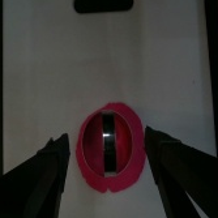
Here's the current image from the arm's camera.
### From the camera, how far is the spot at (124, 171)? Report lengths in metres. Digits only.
0.252

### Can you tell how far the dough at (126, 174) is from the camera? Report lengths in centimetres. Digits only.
25.2

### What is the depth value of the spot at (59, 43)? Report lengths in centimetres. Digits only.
27.2

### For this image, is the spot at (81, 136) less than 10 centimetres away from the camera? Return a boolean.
false

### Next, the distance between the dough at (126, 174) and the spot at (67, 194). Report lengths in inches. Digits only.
2.9

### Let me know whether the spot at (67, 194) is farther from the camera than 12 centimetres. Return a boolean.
true

